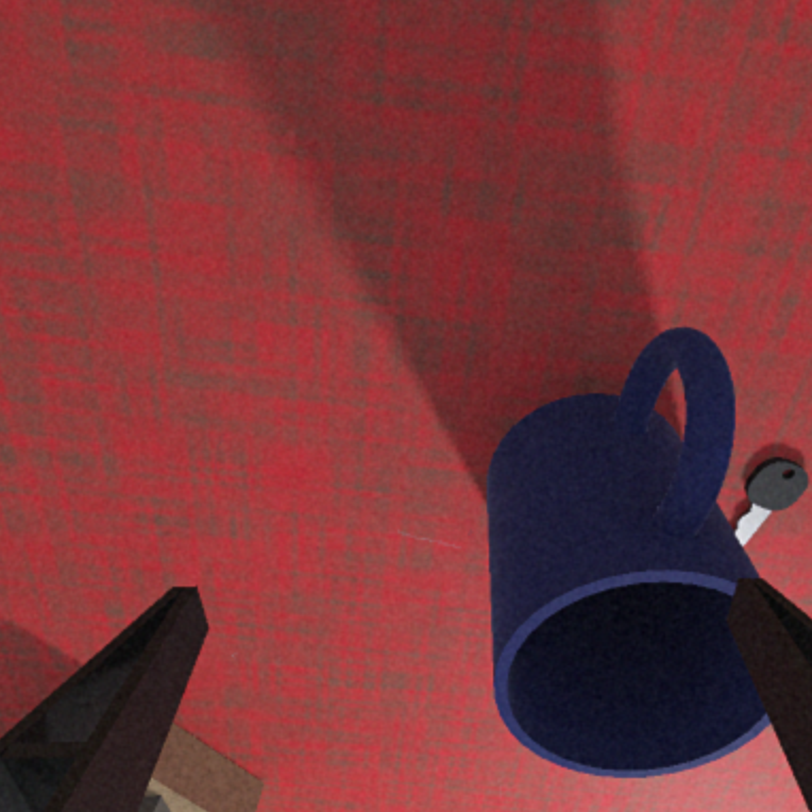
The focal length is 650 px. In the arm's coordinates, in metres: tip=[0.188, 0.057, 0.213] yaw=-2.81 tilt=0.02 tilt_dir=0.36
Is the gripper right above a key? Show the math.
Key: pixel (770, 492)
Going straight down, the gripper lands at: (469, 320)
Error right in the image ≈ 0.101 m
Error up in the image ≈ -0.060 m
Image right, in the arm's axes = (cos(yaw), sin(yaw)) = (cos(-2.81), sin(-2.81)) = (-0.946, -0.326)
Image up, in the arm's axes = (-sin(yaw), cos(yaw)) = (0.326, -0.946)
Move = error right * image right + error up * image up = 0.101 * (-0.946, -0.326) + (-0.060) * (0.326, -0.946) = (-0.115, 0.024) m
New position = tip + move = (0.188, 0.057) + (-0.115, 0.024) = (0.073, 0.081) m
Distance to move = sqrt((-0.115)^2 + 0.024^2) = 0.117 m
Lined up (within 0.02 m)? 0.117 >= 0.02, so no
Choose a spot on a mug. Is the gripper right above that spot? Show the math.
Mug: pixel (602, 530)
Going straight down, the gripper lands at: (469, 320)
Error right in the image ≈ 0.030 m
Error up in the image ≈ -0.026 m
Image right, in the arm's axes = (cos(yaw), sin(yaw)) = (cos(-2.81), sin(-2.81)) = (-0.946, -0.326)
Image up, in the arm's axes = (-sin(yaw), cos(yaw)) = (0.326, -0.946)
Move = error right * image right + error up * image up = 0.030 * (-0.946, -0.326) + (-0.026) * (0.326, -0.946) = (-0.037, 0.015) m
New position = tip + move = (0.188, 0.057) + (-0.037, 0.015) = (0.151, 0.072) m
Distance to move = sqrt((-0.037)^2 + 0.015^2) = 0.040 m
Lined up (within 0.02 m)? 0.040 >= 0.02, so no
